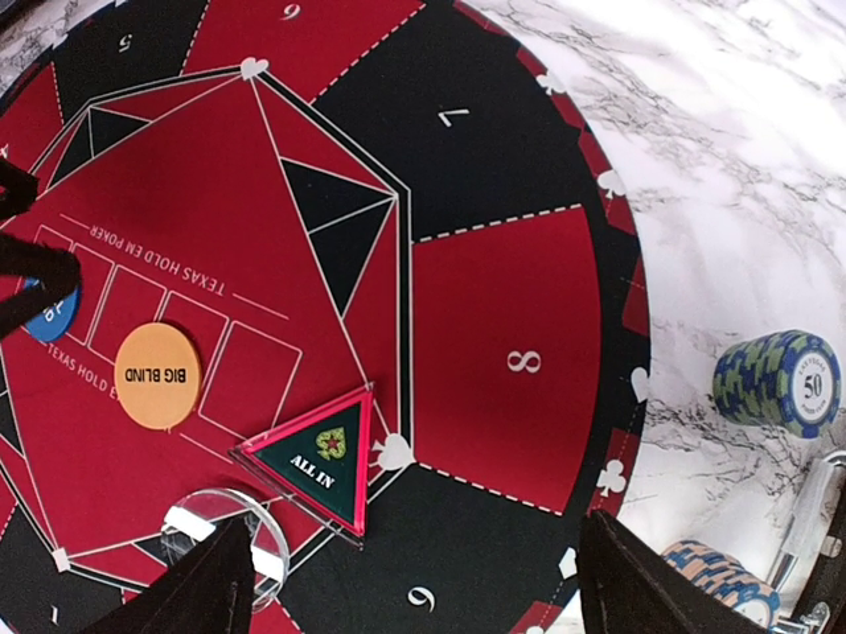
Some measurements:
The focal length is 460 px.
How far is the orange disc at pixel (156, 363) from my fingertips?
15.2 cm
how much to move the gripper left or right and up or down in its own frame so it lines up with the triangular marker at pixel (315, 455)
left: 4.0 cm / down: 4.1 cm
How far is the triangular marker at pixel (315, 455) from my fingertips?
9.3 cm
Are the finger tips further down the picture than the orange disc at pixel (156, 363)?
yes
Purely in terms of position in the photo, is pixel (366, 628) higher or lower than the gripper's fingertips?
lower
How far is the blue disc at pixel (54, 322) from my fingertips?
21.8 cm
